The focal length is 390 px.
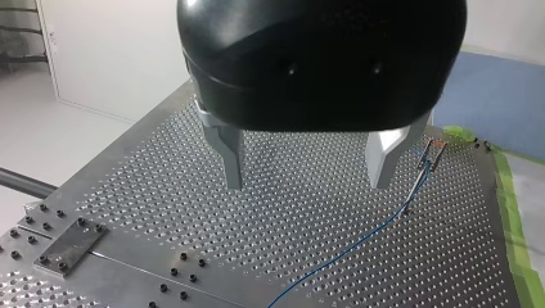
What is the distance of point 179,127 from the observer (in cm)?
86.8

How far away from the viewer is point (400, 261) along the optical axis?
66.5 centimetres

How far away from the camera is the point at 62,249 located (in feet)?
1.857

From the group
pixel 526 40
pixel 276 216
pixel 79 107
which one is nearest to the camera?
pixel 276 216

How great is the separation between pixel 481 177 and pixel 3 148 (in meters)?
1.875

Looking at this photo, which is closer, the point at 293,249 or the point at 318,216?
the point at 293,249

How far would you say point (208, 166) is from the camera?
2.552 ft

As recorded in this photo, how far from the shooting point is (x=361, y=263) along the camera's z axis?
646 mm

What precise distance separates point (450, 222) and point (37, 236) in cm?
71.8

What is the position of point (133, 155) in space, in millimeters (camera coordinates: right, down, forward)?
(-281, -20, 765)

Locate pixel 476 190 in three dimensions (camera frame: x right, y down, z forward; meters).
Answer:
(0.442, 0.054, 0.870)

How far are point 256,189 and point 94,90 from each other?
1534 mm

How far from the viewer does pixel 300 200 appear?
744mm

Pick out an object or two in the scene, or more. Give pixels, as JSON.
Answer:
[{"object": "cable", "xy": [363, 239]}]

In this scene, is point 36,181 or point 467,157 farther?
point 467,157

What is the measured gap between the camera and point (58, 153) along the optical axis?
175.7 centimetres

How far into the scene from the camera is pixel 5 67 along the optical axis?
221.8 cm

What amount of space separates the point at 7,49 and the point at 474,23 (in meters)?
2.307
